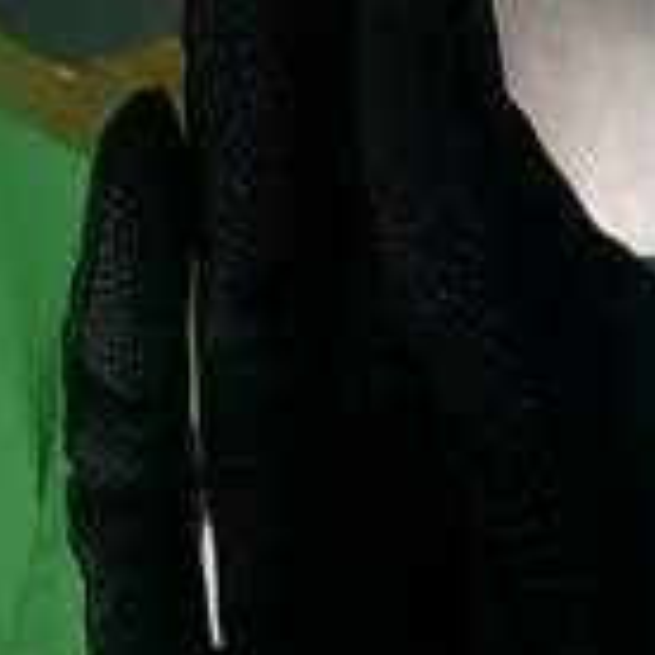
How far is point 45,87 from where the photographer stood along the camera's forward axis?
31.6 cm

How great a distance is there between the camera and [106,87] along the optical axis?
30.0 cm

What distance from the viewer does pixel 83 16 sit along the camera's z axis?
0.240m

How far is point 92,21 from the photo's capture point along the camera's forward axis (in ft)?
0.798

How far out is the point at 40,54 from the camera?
0.279 metres
